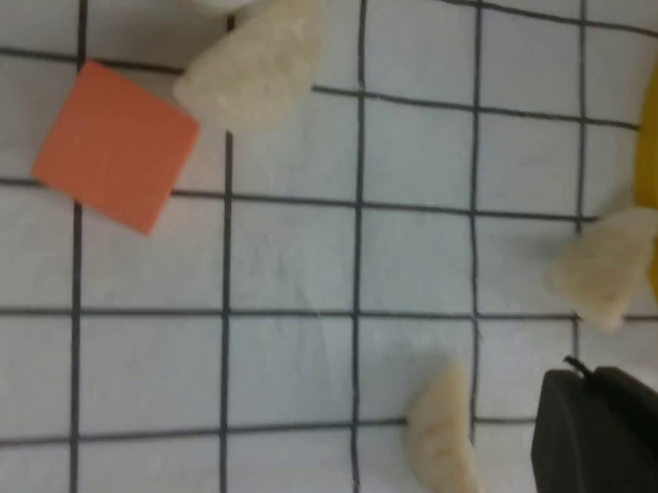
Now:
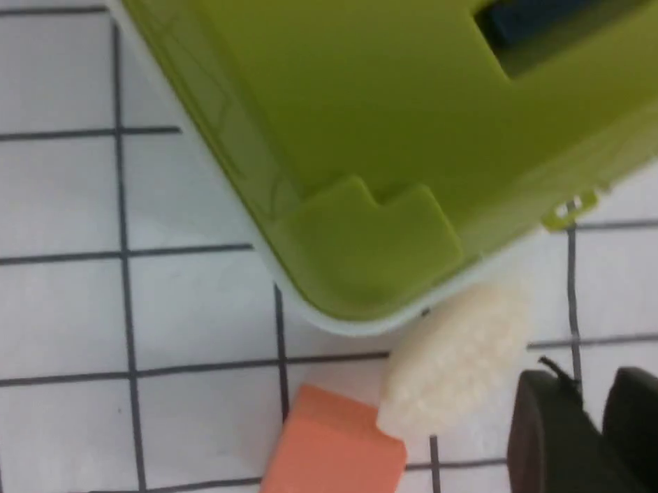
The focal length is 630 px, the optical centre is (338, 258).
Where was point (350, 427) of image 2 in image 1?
[144, 93]
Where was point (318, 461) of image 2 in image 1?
[108, 110]
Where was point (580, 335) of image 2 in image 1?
[365, 87]
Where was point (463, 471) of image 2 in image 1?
[252, 194]
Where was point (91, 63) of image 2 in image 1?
out of view
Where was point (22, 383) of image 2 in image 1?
out of view
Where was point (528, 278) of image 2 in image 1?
[326, 27]
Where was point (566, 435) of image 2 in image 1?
on the gripper
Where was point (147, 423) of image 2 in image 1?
out of view
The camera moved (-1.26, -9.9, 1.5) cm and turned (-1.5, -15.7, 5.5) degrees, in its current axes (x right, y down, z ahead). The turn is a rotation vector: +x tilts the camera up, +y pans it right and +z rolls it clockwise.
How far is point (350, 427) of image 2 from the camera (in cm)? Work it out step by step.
Match in image 1: (144, 93)
Lens distortion: small
Without the rotation = (144, 93) rotated by (1.5, 15.7, -5.5) degrees = (307, 94)
Shift in y = 94 − 427 = -333 px
Pixels from centre = 94 − 258 = -164 px
Depth = (focal length × move down − pixels from centre × move ahead) ÷ shift = (630 × (-9.9) − (-164) × 1.5) ÷ (-333) = (-6237 − (-246)) ÷ (-333) = -5991 ÷ (-333) = 18.0 cm
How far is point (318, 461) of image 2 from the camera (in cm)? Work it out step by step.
Match in image 1: (108, 110)
Lens distortion: small
Without the rotation = (108, 110) rotated by (1.5, 15.7, -5.5) degrees = (276, 116)
Shift in y = 116 − 461 = -345 px
Pixels from centre = 116 − 258 = -142 px
Depth = (focal length × move down − pixels from centre × move ahead) ÷ shift = (630 × (-9.9) − (-142) × 1.5) ÷ (-345) = (-6237 − (-213)) ÷ (-345) = -6024 ÷ (-345) = 17.5 cm
